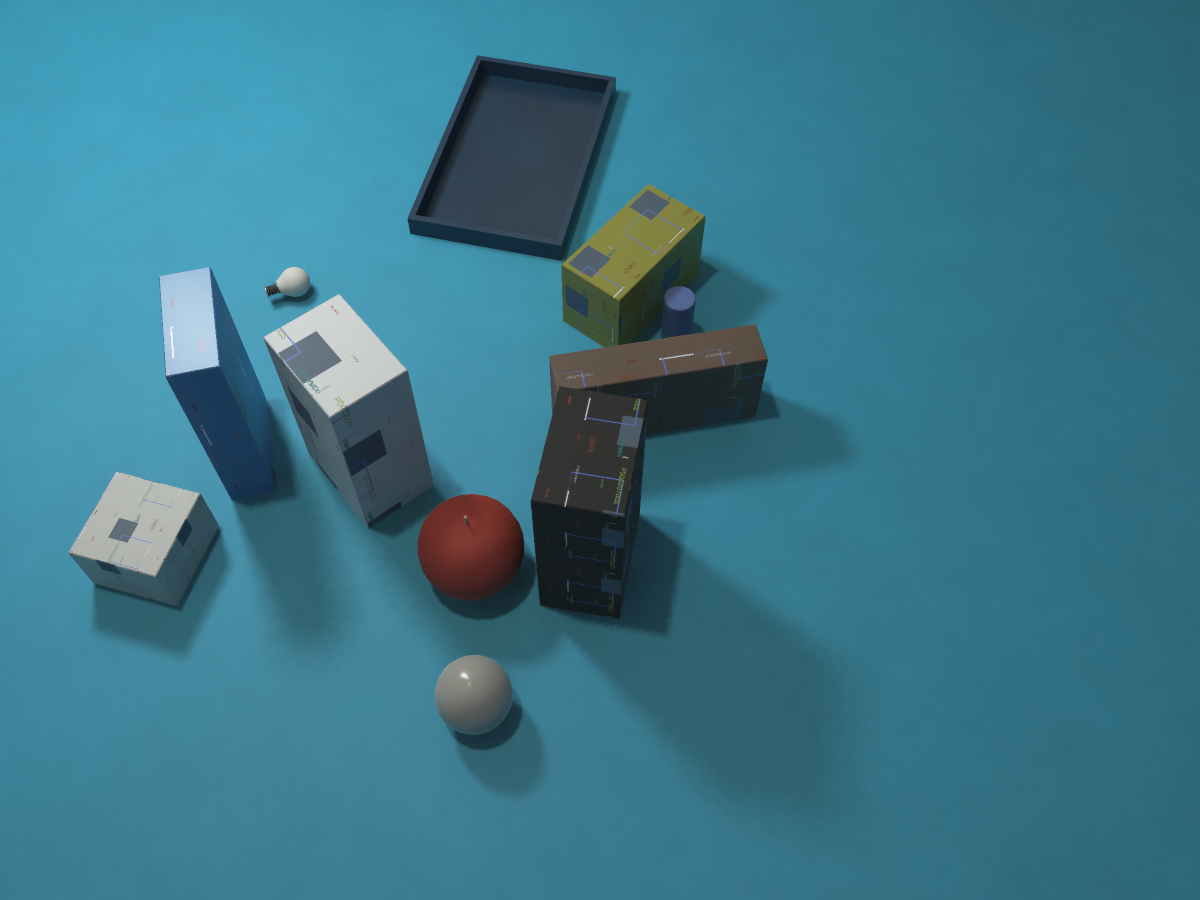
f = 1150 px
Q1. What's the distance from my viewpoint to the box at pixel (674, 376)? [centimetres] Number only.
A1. 92.2

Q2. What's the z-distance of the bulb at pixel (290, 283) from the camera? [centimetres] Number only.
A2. 104.6

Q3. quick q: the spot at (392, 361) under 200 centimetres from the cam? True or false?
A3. True.

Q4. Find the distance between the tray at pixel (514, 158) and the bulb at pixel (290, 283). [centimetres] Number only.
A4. 26.8

